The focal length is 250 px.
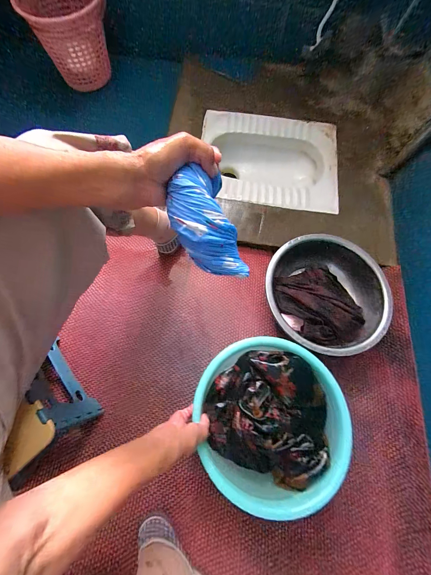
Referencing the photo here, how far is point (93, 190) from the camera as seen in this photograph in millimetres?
256

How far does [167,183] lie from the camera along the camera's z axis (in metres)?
0.269

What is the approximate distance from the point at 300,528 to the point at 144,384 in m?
0.476

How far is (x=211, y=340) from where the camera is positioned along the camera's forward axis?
73.6 cm

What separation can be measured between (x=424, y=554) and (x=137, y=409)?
2.208ft

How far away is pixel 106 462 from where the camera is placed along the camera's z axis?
0.378 meters

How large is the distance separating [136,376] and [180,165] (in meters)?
0.599

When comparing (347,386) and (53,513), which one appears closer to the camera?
(53,513)

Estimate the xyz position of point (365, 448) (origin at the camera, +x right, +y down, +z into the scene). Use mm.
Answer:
(357, 382, 674)

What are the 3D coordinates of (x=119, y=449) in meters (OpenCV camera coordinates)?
(-0.153, 0.250, 0.406)

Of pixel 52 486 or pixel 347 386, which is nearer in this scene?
pixel 52 486

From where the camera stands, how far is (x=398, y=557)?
0.605 m

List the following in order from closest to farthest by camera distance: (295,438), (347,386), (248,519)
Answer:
(295,438) < (248,519) < (347,386)

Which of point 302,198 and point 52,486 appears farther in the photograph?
point 302,198

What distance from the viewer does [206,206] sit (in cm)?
26.5

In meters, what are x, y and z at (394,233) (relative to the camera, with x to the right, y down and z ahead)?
(0.573, -0.182, 0.834)

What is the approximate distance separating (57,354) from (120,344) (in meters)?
0.157

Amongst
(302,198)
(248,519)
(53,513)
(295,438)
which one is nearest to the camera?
(53,513)

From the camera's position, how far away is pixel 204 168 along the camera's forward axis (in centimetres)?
27.8

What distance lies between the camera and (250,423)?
22.12 inches

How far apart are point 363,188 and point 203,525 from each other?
100.6 cm

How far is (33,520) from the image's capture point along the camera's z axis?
0.280m

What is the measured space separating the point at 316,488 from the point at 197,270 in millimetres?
558
